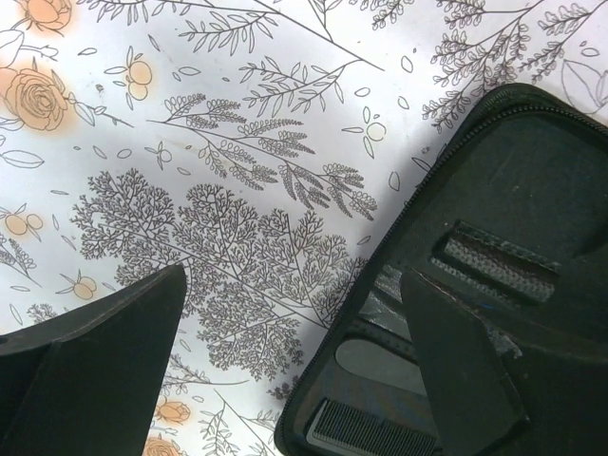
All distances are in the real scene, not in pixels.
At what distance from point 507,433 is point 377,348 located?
0.361 ft

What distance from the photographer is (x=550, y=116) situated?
14.6 centimetres

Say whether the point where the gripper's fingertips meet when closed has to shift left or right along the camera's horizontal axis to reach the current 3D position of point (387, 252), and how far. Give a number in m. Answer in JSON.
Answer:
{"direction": "right", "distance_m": 0.043}

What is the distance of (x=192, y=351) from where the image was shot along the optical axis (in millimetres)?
213

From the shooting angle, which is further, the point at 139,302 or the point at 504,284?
the point at 504,284

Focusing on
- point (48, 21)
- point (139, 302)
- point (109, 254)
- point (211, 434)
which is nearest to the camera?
point (139, 302)

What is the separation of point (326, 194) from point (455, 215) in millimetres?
59

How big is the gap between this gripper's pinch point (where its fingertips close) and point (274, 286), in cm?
4.7

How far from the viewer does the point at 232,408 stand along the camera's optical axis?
0.739ft

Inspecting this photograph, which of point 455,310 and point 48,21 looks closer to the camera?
point 455,310

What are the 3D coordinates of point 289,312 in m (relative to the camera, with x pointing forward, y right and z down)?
(0.199, -0.004, 0.043)

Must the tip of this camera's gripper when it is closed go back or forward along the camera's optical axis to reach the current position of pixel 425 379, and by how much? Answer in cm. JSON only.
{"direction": "back", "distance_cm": 2.4}

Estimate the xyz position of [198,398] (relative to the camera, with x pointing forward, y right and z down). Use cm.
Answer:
(22.4, -6.0, 10.1)

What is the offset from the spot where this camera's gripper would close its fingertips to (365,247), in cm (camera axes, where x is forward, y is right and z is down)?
(3.3, 3.5, -1.0)

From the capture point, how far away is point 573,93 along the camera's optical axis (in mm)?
152

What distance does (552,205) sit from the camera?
6.32 inches

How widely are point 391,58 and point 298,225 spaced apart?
0.084 metres

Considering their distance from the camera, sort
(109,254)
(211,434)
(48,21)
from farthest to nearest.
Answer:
(211,434) → (109,254) → (48,21)

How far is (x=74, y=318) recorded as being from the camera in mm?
90

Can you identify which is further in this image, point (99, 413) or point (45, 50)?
point (45, 50)

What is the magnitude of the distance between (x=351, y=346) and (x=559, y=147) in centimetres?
12.6

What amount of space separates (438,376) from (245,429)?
160 mm

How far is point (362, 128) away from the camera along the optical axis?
164mm

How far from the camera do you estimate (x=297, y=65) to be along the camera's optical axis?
0.514 ft

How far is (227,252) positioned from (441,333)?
11.3 centimetres

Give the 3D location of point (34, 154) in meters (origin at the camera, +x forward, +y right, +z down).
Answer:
(0.179, -0.128, -0.038)

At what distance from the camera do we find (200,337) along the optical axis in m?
0.209
